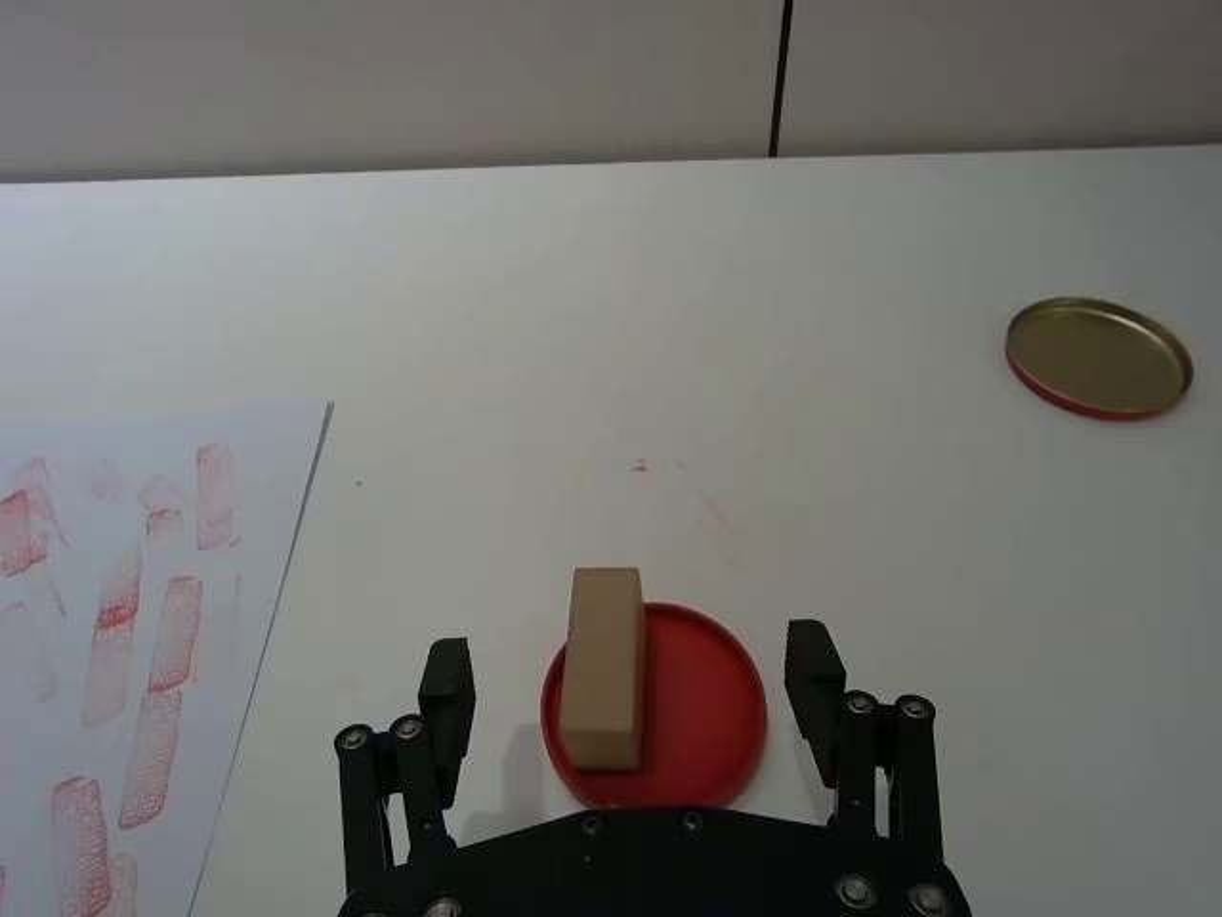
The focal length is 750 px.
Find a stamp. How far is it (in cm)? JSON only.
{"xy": [604, 665], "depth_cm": 18.7}
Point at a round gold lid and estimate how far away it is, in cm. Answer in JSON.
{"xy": [1098, 356], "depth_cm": 28.3}
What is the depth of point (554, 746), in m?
0.210
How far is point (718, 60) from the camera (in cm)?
35.2
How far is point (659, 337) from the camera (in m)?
0.309
